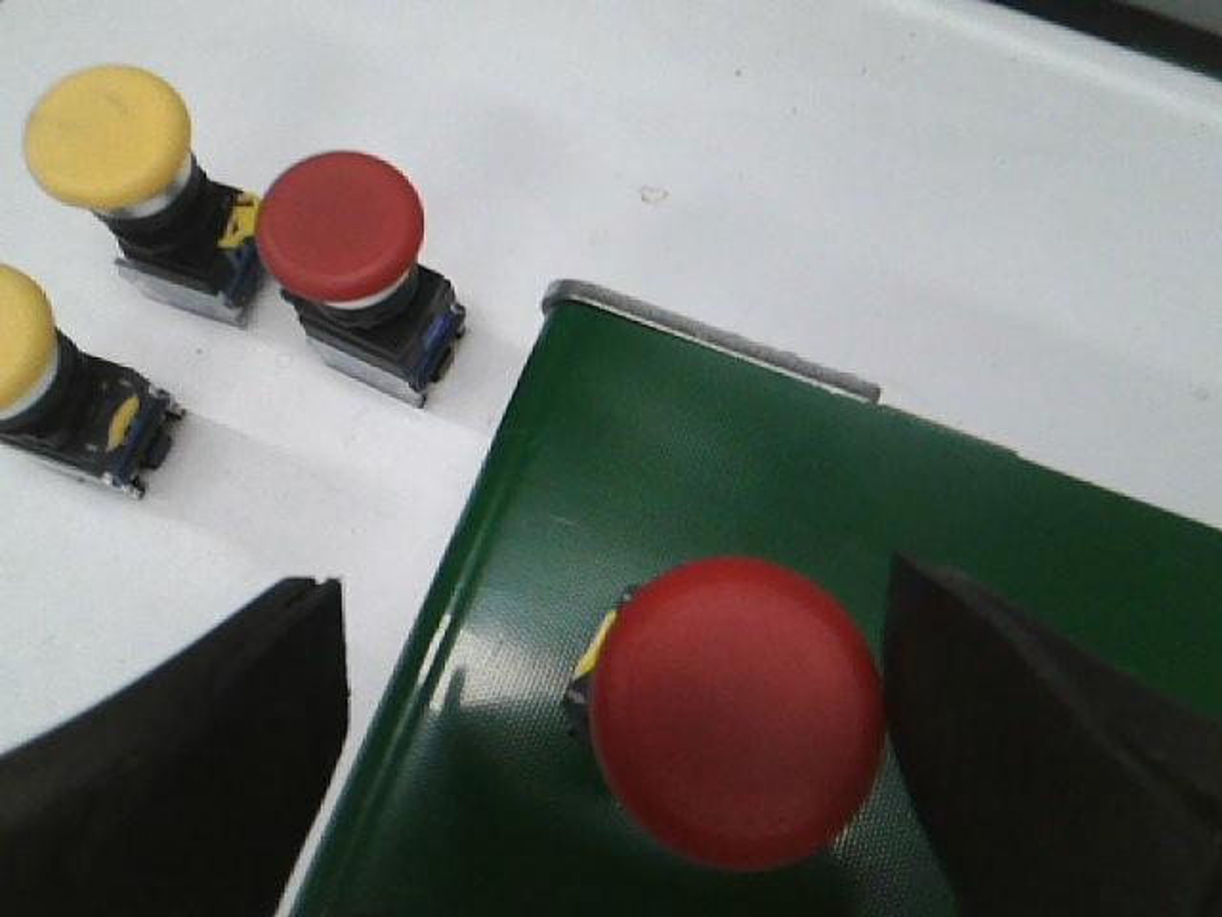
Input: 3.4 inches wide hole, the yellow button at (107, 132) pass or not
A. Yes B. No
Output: A
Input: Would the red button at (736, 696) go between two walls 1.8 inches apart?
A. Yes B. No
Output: A
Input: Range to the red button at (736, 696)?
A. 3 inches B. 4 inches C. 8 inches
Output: B
